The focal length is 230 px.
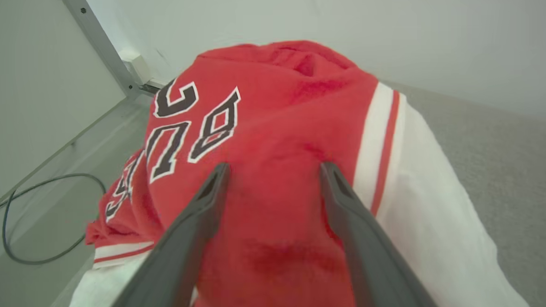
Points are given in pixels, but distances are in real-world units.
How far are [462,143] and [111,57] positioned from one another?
79.5 centimetres

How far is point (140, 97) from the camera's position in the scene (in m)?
0.72

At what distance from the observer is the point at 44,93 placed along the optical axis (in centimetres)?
53.0

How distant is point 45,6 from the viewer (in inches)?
18.86

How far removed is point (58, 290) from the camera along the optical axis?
1.424ft

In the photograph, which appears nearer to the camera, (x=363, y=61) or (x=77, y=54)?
(x=363, y=61)

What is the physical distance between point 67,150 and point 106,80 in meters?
0.23

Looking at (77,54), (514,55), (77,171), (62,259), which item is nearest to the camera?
(514,55)

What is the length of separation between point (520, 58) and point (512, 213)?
29.3 cm

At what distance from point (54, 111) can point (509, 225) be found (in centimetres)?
85.2

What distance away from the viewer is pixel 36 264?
1.537 feet

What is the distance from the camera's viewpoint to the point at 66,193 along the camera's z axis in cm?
59.1

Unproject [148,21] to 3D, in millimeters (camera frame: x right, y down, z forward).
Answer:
(-301, -320, 545)

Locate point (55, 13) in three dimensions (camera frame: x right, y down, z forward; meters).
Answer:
(-0.501, -0.326, 0.498)

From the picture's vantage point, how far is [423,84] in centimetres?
38.9

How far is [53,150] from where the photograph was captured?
58.9 centimetres

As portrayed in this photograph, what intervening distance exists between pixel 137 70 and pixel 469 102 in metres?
0.78

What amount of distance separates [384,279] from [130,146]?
783mm

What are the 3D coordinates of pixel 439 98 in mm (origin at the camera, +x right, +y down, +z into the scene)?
(293, -98, 391)

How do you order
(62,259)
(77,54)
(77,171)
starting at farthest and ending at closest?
(77,171), (77,54), (62,259)

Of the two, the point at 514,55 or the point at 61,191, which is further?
the point at 61,191

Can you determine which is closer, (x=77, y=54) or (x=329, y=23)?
(x=329, y=23)

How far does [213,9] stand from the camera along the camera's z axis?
0.46m
